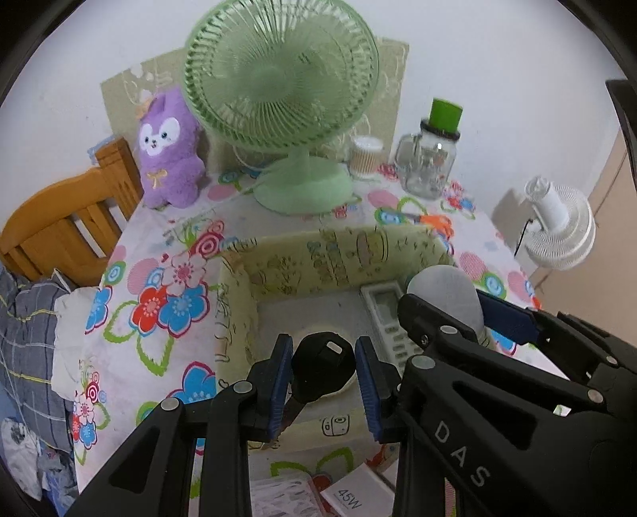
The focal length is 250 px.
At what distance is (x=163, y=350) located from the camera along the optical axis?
22.7cm

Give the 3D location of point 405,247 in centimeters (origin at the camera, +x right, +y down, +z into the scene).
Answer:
(8.2, -3.0, 22.9)

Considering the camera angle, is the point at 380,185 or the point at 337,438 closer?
the point at 337,438

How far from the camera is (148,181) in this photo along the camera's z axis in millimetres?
324

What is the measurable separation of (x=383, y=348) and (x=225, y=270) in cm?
15.7

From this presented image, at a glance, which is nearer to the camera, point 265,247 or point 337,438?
point 337,438

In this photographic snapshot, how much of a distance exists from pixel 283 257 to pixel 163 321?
178mm

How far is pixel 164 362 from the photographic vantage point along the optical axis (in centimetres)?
22.0

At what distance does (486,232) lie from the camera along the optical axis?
369 millimetres

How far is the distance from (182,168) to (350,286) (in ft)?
1.10

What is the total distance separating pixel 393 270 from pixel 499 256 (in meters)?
0.24

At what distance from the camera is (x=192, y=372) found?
8.57 inches

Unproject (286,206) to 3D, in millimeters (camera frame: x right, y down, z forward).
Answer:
(-54, -110, 364)

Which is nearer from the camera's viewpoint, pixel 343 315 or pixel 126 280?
pixel 343 315

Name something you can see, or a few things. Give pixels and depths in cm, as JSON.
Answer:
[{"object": "white remote control", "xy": [388, 313], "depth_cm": 23.8}, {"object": "yellow-green cartoon-print fabric box", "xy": [330, 247], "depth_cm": 21.2}]

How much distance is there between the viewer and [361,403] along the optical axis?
0.670ft

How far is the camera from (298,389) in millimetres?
105

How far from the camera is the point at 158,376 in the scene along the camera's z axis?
0.687ft
